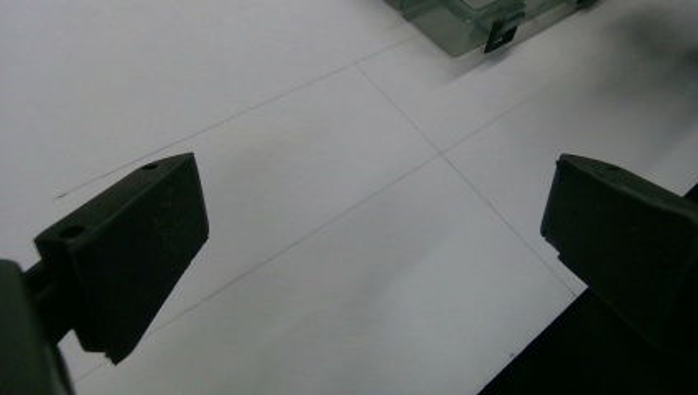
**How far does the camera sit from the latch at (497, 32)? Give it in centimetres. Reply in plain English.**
In this image, the depth of the latch at (497, 32) is roughly 25 cm.

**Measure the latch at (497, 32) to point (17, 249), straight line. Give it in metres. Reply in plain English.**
Going straight from the latch at (497, 32) to point (17, 249) covers 0.31 m.

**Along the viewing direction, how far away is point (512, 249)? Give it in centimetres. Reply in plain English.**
In camera coordinates, point (512, 249) has a depth of 20 cm.

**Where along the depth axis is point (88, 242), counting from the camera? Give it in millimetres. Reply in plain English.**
The estimated depth of point (88, 242) from the camera is 56 mm.

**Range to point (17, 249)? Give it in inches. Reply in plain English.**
From the lens, point (17, 249) is about 7 in away.

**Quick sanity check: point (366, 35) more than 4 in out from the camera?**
yes

